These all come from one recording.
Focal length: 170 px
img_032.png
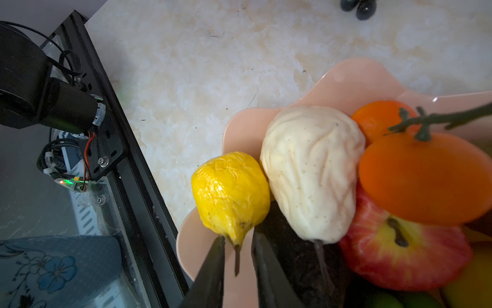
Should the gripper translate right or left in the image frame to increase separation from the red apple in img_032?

Left.

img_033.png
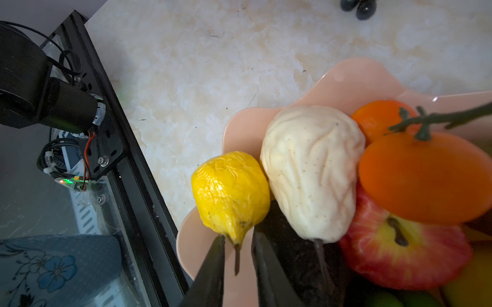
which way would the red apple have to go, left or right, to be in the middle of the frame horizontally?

Left.

